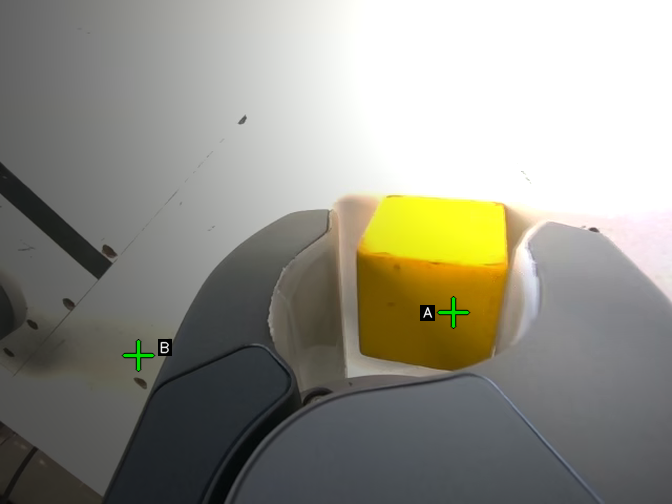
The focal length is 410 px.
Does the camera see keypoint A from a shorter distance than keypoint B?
Yes

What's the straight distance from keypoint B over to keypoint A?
0.211 m

